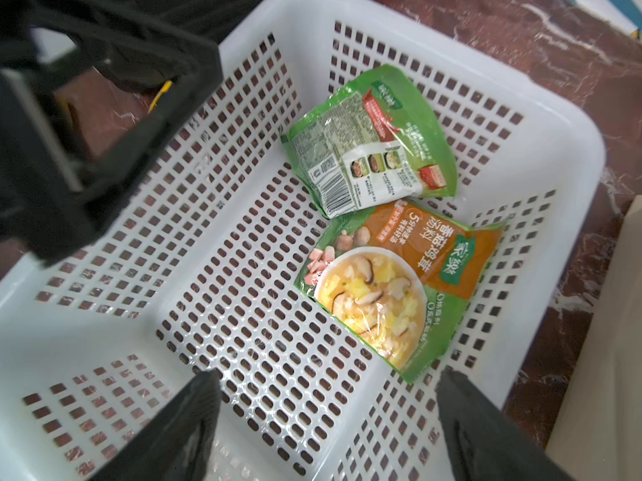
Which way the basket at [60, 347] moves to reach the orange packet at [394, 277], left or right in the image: right.
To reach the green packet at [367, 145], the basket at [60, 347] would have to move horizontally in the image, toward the right.
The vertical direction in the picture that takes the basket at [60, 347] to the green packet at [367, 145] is up.
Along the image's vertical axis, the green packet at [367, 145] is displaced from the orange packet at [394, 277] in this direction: up.
